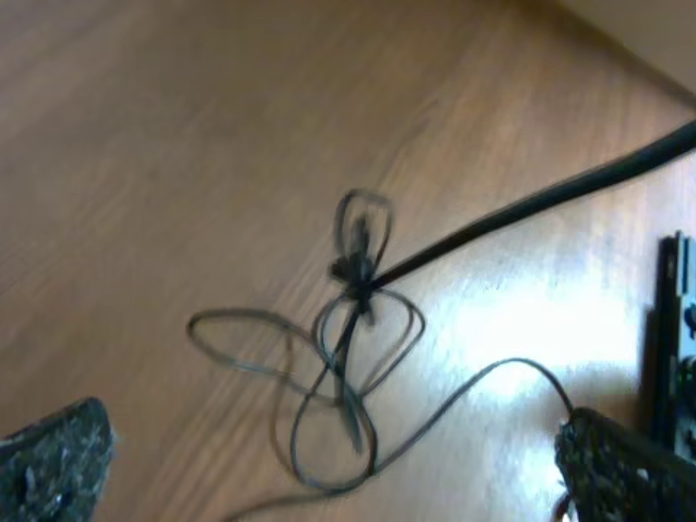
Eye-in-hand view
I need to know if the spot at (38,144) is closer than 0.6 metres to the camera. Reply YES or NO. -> YES
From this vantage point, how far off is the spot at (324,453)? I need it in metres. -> Depth: 0.330 metres.
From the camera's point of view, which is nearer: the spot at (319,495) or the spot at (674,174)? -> It's the spot at (319,495).
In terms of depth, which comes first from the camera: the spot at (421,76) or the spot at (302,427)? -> The spot at (302,427) is closer.
